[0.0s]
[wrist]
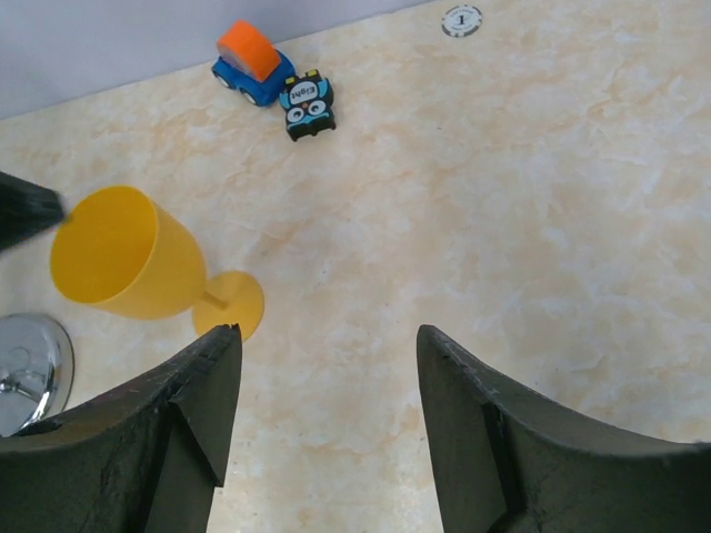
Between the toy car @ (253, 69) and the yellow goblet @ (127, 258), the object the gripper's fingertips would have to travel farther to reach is the toy car.
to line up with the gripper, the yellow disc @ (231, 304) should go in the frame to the right.
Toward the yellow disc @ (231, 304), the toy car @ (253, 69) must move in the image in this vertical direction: down.
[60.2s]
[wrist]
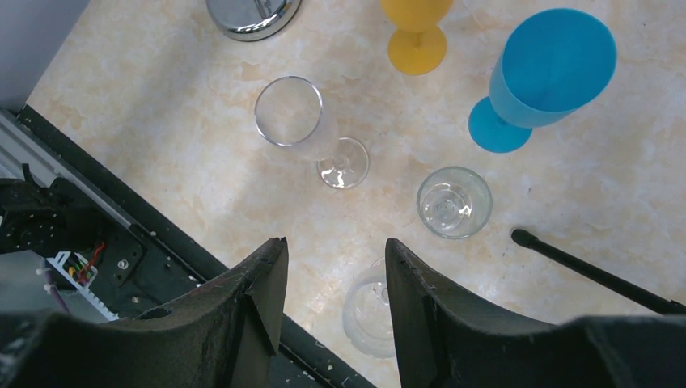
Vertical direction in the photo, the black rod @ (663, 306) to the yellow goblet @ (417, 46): up.
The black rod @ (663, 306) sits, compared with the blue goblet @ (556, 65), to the right in the photo.
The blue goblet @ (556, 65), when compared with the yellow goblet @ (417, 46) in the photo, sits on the right.
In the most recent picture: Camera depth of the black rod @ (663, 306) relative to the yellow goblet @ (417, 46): closer.
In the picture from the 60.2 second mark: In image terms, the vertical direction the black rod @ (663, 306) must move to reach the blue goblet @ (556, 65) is up.
